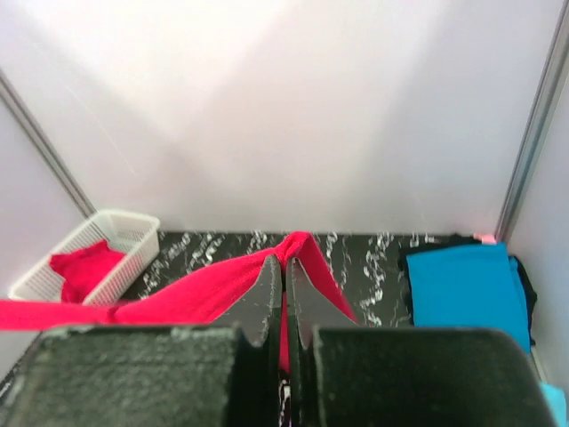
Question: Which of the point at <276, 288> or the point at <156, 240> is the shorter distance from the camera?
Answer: the point at <276, 288>

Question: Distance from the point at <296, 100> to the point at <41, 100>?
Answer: 64.7 centimetres

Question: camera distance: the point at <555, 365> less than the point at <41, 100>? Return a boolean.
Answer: true

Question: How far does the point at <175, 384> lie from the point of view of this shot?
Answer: 3.1 centimetres

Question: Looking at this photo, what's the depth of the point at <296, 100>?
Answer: 74.3 centimetres

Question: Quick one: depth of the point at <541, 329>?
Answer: 66.8 centimetres

